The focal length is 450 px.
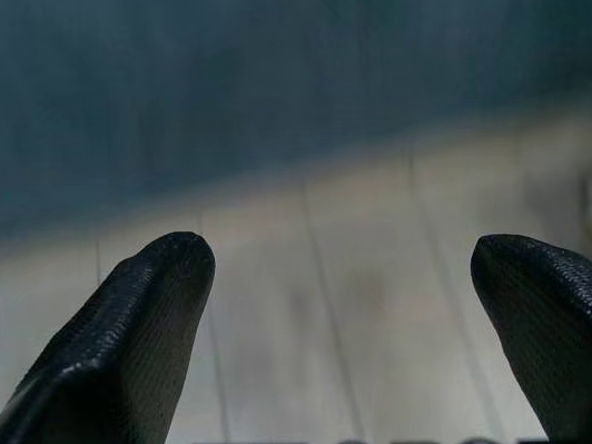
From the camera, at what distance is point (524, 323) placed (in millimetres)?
78

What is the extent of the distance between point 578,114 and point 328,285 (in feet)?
1.746

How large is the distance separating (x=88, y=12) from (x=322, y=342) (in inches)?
21.43

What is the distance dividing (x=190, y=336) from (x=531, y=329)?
2.43 inches

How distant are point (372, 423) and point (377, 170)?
409 mm

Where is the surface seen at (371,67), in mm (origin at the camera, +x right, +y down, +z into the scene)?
(88, -181, 524)

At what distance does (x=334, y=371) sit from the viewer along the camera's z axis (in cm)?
70.1

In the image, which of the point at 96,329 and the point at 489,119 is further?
the point at 489,119

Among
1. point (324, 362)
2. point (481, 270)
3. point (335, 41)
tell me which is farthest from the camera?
point (324, 362)

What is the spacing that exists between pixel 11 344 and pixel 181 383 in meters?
0.899

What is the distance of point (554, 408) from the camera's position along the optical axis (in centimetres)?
6.9

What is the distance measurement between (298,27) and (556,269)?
17.23 inches

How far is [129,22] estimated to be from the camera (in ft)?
1.367

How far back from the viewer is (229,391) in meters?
0.710

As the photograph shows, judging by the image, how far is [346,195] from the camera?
32.05 inches

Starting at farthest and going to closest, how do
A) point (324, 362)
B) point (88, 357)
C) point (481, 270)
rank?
point (324, 362) > point (481, 270) > point (88, 357)

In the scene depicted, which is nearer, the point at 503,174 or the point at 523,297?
the point at 523,297

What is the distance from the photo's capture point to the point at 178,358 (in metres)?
0.079

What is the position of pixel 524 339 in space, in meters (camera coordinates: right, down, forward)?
(0.040, 0.021, 0.078)

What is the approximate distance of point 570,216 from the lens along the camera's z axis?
74.9cm

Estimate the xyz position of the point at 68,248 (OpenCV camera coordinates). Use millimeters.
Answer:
(-399, 47, 808)

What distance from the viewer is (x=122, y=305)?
6.6cm

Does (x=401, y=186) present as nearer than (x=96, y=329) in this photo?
No
